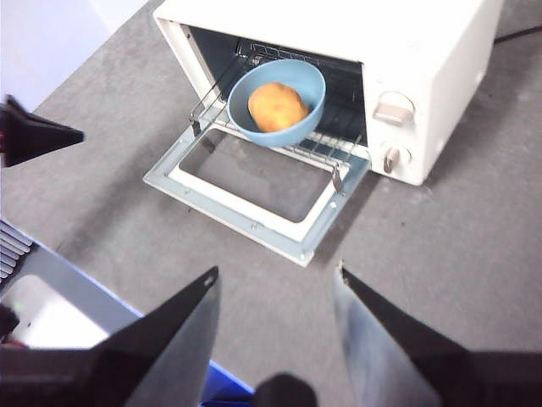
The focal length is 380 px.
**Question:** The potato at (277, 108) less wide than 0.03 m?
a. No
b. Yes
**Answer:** a

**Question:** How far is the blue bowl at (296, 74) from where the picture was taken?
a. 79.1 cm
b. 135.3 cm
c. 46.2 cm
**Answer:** c

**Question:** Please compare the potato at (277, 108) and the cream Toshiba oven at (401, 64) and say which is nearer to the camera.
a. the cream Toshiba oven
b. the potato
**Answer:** a

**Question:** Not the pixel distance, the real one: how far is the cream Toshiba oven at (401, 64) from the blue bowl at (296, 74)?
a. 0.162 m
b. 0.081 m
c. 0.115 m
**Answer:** a

